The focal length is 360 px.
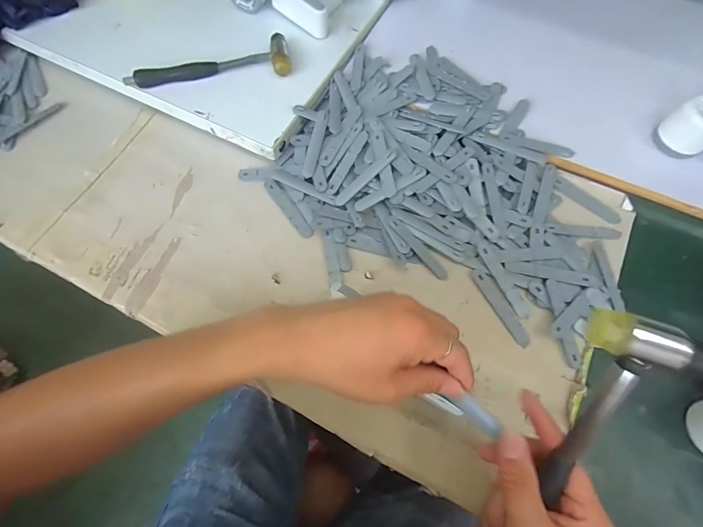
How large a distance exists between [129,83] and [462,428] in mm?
561

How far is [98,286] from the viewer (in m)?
0.409

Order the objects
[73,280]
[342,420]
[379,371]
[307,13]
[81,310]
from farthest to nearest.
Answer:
[81,310] > [307,13] > [73,280] > [342,420] > [379,371]

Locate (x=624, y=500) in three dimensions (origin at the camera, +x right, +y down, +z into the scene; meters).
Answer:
(0.254, 0.221, 0.335)

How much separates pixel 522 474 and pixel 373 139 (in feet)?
1.225

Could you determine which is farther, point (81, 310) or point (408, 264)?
point (81, 310)

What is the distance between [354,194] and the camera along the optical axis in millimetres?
436

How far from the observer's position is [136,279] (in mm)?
414

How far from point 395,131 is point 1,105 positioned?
0.531 meters

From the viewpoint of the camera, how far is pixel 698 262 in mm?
424

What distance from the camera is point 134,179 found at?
0.459 meters

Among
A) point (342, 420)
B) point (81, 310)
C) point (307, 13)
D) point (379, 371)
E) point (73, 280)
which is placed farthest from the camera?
point (81, 310)

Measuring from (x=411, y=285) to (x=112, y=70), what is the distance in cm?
50.1

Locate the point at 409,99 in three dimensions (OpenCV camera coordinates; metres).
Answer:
(0.077, -0.219, 0.481)

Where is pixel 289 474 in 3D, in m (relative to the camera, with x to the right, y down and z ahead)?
(-0.088, 0.301, 0.514)

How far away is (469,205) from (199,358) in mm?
326

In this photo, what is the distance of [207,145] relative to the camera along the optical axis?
0.476 metres

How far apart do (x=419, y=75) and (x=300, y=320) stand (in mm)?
403

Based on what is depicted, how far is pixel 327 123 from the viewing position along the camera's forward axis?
1.510 ft

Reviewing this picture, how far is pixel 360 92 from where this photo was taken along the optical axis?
0.483 m

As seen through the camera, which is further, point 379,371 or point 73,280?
point 73,280

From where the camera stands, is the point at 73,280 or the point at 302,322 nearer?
the point at 302,322

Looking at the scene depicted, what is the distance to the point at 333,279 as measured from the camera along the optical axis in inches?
16.25
